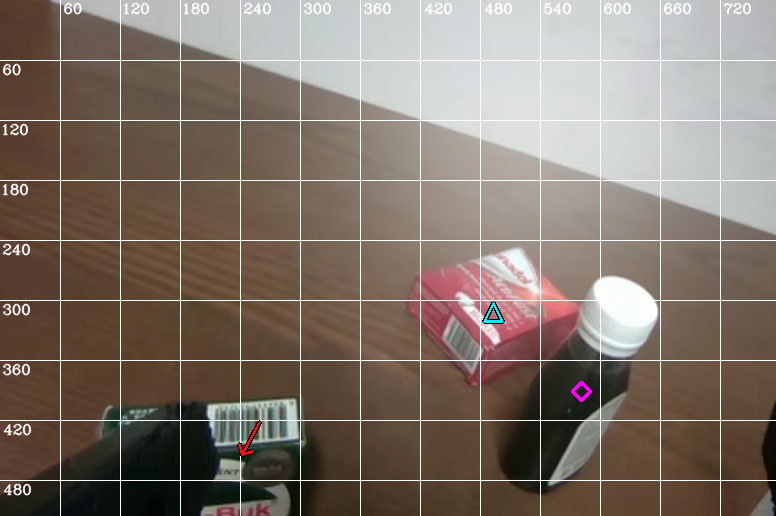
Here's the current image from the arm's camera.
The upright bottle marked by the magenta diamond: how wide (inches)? around 1.5 in
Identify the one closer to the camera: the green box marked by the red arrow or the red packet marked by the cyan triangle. the green box
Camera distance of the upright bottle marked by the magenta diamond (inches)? around 10.1 in
